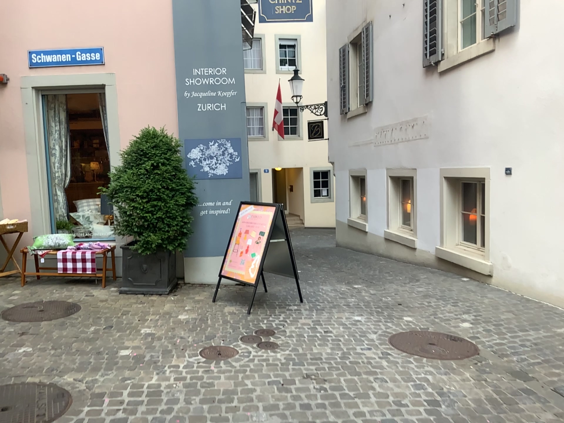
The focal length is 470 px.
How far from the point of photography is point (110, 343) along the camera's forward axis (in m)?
3.74

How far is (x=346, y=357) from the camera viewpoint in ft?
11.8

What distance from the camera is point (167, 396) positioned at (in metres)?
2.86

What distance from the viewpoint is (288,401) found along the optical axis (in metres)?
2.84

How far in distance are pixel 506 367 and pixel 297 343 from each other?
1.56 metres

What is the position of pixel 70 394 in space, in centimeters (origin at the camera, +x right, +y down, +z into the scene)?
(-126, 112, 287)

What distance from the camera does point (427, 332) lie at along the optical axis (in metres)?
4.21

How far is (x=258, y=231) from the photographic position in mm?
4855

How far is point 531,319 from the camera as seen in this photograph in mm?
4395

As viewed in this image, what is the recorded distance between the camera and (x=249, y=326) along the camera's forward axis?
428 cm

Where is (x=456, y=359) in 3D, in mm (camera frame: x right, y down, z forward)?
(1367, 1127, 3598)

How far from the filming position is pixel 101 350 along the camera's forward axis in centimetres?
360

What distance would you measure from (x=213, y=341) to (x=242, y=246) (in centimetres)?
133

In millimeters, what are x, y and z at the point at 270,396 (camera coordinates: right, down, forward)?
(-39, 1138, 2898)
